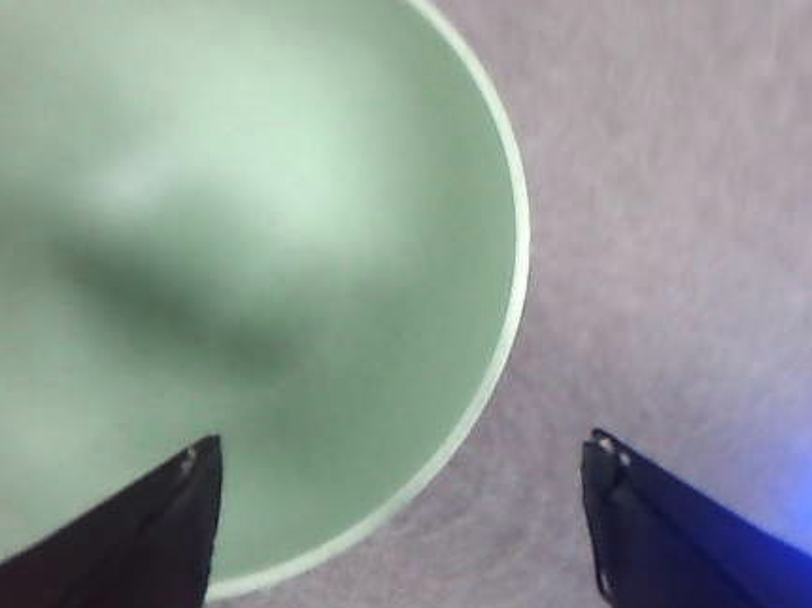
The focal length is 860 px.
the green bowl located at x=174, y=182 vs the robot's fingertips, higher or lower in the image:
higher
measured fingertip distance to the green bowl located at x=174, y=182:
0.167 metres
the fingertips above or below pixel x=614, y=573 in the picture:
above
